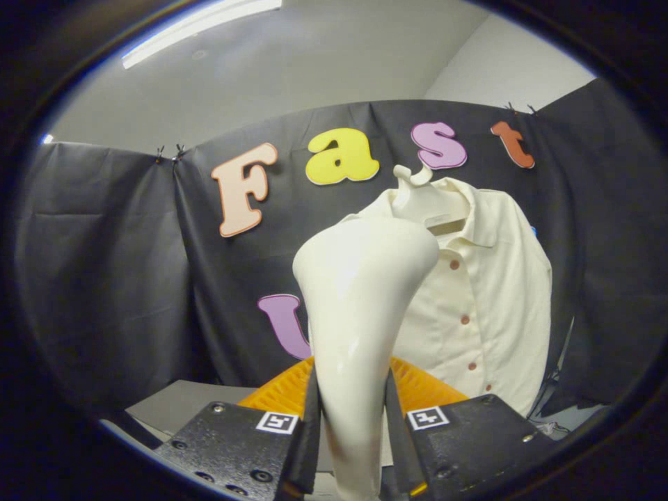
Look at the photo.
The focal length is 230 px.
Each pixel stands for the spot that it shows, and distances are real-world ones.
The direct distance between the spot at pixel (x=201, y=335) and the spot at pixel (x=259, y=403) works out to 75 cm.
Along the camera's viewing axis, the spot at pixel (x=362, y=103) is 74 cm out.
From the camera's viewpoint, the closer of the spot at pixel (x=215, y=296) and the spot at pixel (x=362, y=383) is the spot at pixel (x=362, y=383).
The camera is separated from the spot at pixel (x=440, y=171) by 67 cm.
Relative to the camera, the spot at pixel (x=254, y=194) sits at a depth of 71 cm.
